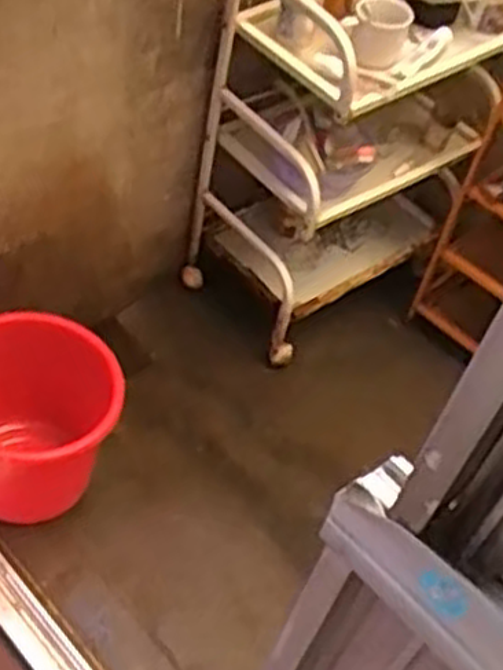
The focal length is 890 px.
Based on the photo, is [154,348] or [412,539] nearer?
[412,539]

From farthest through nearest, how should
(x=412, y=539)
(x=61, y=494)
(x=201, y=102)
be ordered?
(x=201, y=102)
(x=61, y=494)
(x=412, y=539)

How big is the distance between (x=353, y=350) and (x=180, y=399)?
434mm

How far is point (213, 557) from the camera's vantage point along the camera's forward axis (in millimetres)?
1704

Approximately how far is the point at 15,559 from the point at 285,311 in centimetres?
78.6

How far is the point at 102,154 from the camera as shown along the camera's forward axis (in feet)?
5.663

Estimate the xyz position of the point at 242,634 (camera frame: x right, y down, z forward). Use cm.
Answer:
(-1.7, 54.0, 158.2)

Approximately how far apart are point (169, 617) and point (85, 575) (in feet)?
0.567

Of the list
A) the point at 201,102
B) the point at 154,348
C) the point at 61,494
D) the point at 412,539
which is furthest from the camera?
the point at 154,348

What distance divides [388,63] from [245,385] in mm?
771

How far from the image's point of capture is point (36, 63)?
1467 mm

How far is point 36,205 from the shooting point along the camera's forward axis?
5.502ft

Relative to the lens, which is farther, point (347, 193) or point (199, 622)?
point (347, 193)

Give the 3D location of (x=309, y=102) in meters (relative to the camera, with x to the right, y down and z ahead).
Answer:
(0.125, -0.516, 2.061)

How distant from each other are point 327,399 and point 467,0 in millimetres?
852

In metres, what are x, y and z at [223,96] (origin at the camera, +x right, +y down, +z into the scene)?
(-0.062, -0.481, 1.858)

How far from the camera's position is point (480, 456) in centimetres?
53.8

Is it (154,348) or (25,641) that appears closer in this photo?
(25,641)

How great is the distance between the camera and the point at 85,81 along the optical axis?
1.585 m

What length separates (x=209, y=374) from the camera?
81.88 inches

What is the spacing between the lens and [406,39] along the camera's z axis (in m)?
1.680

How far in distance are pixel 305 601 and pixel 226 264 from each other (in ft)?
4.781

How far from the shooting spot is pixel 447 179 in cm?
213.4
